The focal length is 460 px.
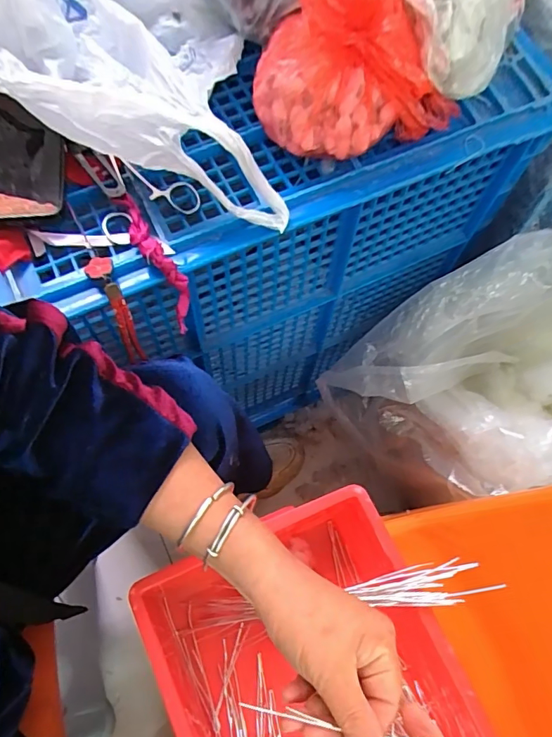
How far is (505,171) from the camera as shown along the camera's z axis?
54.9cm

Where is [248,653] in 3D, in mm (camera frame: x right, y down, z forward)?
(-29, 299, 421)

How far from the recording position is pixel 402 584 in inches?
15.51

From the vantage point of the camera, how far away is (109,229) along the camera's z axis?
1.421 feet

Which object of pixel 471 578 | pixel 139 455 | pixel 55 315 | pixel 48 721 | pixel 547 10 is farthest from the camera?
pixel 547 10

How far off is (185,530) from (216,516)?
0.024 m

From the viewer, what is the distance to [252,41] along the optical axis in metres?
0.499

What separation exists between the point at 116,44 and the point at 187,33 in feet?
0.282

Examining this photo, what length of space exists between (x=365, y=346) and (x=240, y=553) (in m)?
0.364

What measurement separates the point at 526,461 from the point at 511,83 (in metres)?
0.380

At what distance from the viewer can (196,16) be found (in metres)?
0.495

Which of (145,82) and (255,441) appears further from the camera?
(255,441)

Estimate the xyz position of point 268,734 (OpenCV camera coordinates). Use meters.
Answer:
(-0.008, 0.365, 0.387)

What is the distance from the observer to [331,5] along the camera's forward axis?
16.27 inches

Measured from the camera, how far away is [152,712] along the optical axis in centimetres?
65.2

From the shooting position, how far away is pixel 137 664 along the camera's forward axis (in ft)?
2.243

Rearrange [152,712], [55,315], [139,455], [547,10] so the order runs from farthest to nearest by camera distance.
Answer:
[152,712] → [547,10] → [55,315] → [139,455]

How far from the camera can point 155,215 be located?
1.455 feet

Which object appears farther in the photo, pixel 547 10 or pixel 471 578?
pixel 547 10

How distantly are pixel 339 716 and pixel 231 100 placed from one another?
0.547 meters

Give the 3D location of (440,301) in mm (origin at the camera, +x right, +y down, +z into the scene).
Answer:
(183, -62, 550)

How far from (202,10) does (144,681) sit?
0.880 meters

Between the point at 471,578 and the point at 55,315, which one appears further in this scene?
the point at 471,578
